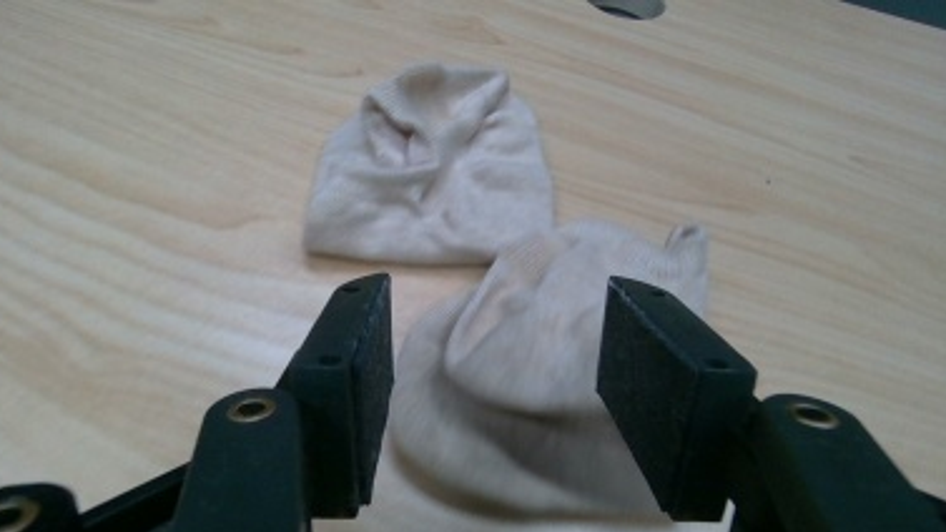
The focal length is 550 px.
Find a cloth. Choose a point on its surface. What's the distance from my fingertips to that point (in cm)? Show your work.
Where the fingertips would meet: at (496, 332), depth ≈ 11.2 cm
Cloth: at (432, 189), depth ≈ 18.7 cm
Forward = object depth − fingertip depth = 18.7 − 11.2 = 7.5 cm
Right of the fingertips ≈ -1.6 cm
Down from the fingertips ≈ -4.5 cm
Total distance = √(forward² + right² + down²) = √(7.5² + (-1.6)² + (-4.5)²) = 8.9 cm
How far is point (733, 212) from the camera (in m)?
0.217
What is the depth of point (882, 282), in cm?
20.2
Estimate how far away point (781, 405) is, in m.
0.069
